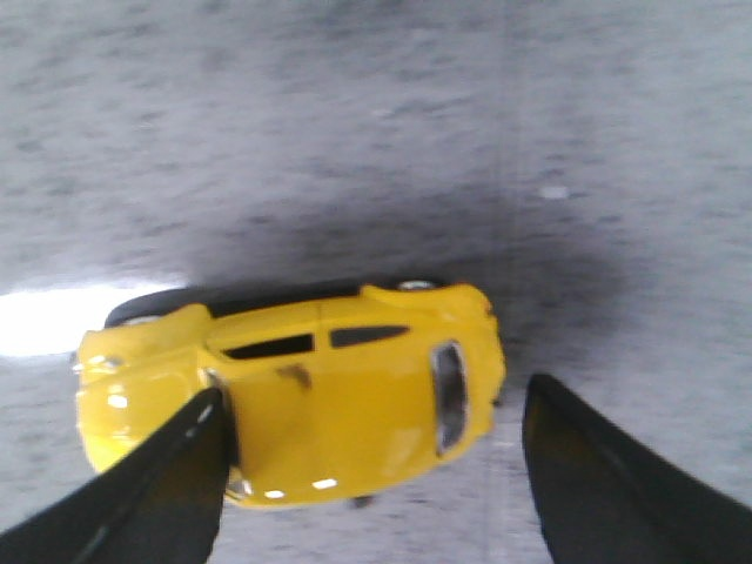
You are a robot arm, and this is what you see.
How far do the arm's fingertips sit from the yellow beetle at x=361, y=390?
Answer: 0.4 in.
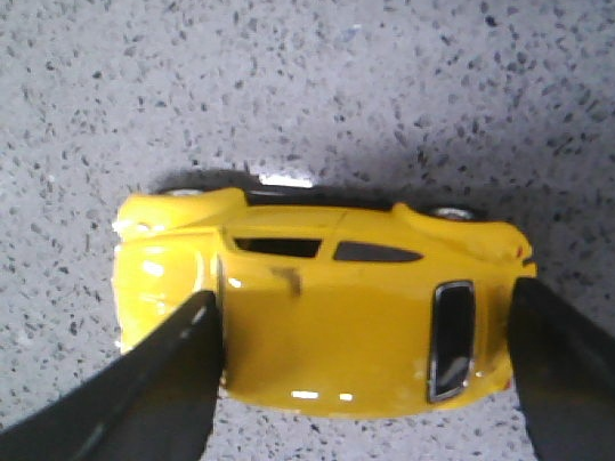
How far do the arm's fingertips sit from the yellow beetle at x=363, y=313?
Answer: 0.4 in.
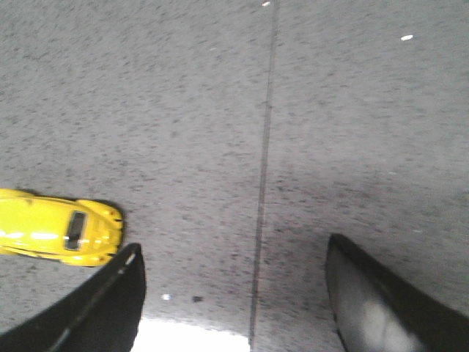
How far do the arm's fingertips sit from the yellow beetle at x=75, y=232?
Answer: 6.9 in.
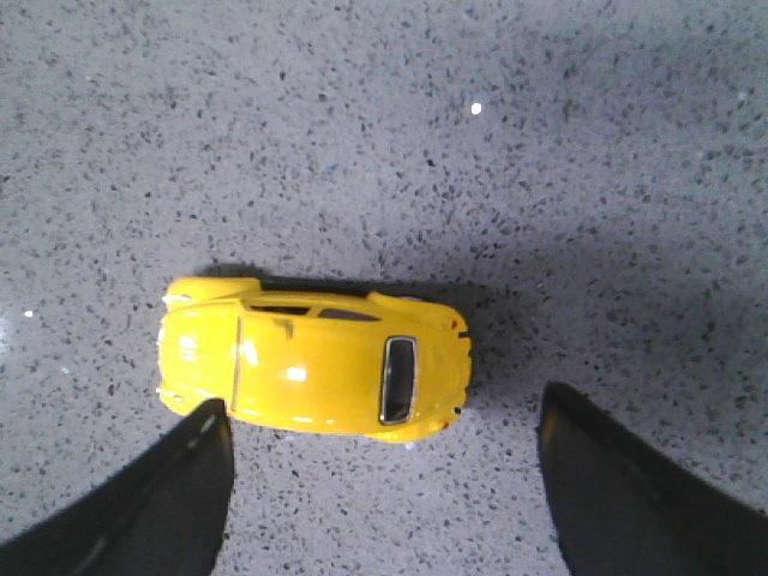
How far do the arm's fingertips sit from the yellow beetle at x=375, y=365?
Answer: 2.2 in.
